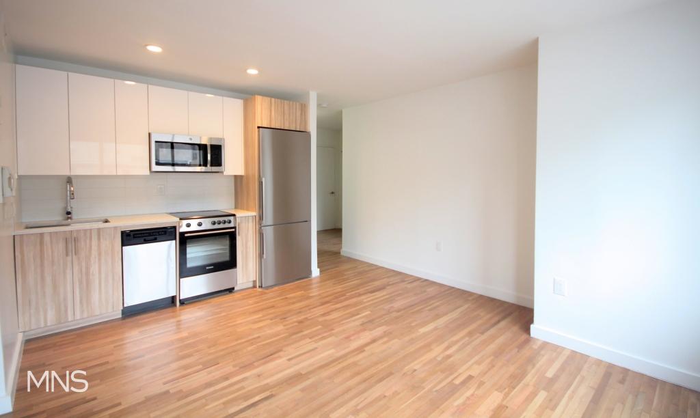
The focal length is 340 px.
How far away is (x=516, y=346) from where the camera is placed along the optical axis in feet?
9.30

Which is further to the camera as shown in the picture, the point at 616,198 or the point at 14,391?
the point at 616,198

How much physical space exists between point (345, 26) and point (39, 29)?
7.81ft

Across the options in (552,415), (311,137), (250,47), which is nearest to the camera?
(552,415)

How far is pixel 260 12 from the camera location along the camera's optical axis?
7.96 ft

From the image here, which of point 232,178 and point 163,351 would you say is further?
point 232,178

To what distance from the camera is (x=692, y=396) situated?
2209mm

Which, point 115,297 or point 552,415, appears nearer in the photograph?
point 552,415

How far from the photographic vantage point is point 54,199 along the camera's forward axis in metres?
3.43

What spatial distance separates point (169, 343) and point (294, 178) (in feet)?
7.71

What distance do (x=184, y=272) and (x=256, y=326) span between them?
44.4 inches

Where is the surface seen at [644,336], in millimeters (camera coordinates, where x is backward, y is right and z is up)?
(-2484, 2125, -921)

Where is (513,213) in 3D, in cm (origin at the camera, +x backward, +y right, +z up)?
(-377, 178, -5)

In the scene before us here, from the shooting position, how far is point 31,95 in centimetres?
302

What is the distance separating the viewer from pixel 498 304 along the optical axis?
148 inches

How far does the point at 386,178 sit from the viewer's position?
522 centimetres

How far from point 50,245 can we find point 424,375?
324 centimetres

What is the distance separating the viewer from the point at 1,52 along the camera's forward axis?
2256 millimetres

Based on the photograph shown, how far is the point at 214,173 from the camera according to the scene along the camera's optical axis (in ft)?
14.4

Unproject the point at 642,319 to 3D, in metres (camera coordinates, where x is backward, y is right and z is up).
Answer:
(-2.49, 2.11, -0.80)

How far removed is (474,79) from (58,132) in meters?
4.30

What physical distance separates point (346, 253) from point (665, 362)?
4270 mm

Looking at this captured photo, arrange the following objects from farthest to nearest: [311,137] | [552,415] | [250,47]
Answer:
[311,137] > [250,47] > [552,415]
